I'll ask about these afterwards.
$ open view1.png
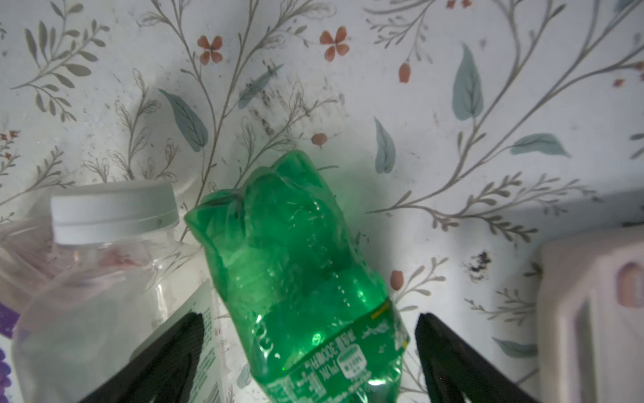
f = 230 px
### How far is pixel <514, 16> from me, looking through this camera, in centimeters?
about 10.0 cm

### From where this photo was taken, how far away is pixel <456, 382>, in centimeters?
about 7.2 cm

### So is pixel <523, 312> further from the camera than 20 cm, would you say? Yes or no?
no

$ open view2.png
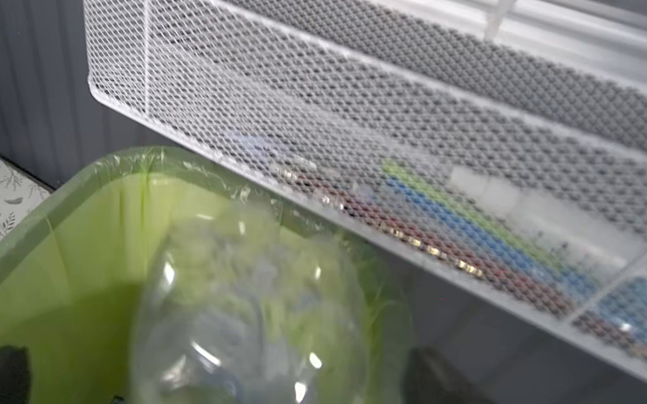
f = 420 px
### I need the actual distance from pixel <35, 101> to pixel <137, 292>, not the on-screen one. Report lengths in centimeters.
about 33.5 cm

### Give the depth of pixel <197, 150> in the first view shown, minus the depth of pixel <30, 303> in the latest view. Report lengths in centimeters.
-14.6 cm

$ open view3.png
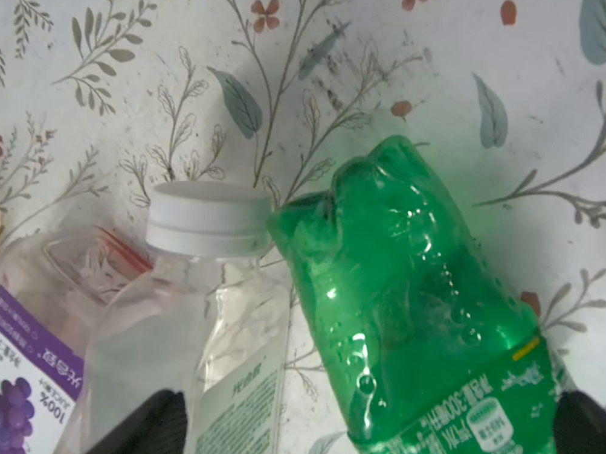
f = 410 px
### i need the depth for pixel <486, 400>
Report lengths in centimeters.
about 11.1 cm

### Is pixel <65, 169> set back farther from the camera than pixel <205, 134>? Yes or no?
yes

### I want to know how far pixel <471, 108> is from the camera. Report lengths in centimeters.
about 13.9 cm

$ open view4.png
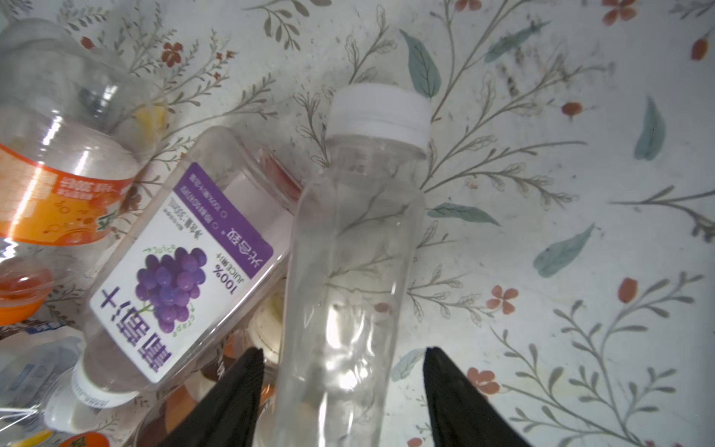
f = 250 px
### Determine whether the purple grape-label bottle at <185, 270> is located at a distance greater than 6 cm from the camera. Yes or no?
yes

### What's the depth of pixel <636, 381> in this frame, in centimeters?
about 12.1 cm

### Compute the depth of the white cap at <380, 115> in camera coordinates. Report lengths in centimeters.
about 8.7 cm

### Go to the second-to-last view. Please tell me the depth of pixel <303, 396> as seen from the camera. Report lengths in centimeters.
about 18.7 cm

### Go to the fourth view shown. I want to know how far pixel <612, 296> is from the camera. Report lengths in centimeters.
about 12.0 cm

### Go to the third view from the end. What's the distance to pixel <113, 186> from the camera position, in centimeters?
about 31.1 cm

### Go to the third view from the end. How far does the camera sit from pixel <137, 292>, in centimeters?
about 40.2 cm

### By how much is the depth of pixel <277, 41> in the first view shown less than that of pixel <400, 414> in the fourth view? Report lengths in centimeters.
3.5 cm

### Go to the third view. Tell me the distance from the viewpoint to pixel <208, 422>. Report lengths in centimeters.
about 14.3 cm

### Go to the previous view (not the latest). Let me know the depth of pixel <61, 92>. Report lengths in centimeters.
about 21.7 cm

